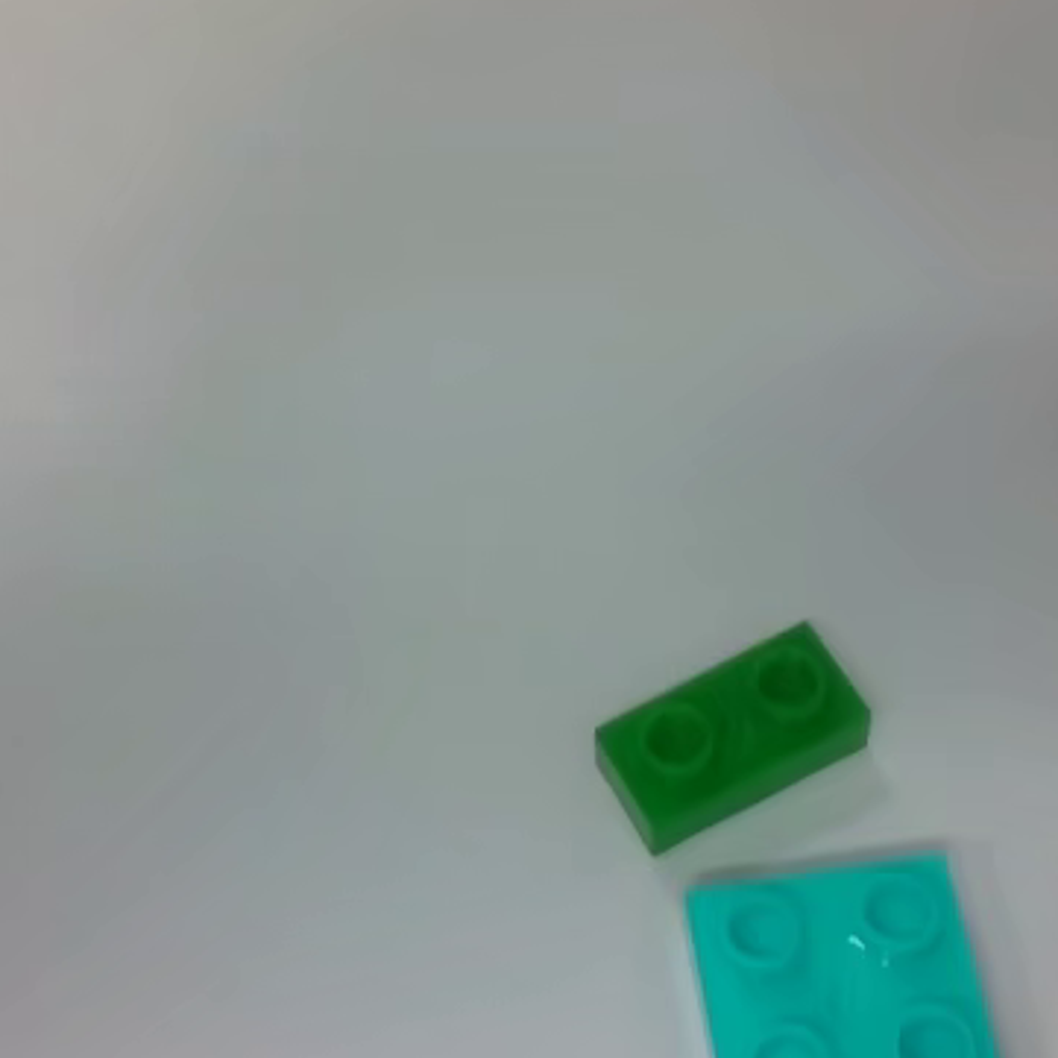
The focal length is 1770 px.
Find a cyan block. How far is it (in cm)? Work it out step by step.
Location: (836, 974)
Edge pixels: (707, 1028), (980, 986)
Size in pixels = sqrt((980 - 707)^2 + (1028 - 986)^2) = 276 px
Actual size ≈ 3.1 cm
Depth = focal length * actual size / size in pixels = 1770 * 3.1 / 276 = 19.9 cm
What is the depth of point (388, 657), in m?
0.240
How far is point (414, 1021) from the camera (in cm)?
21.7
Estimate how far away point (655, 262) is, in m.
0.265
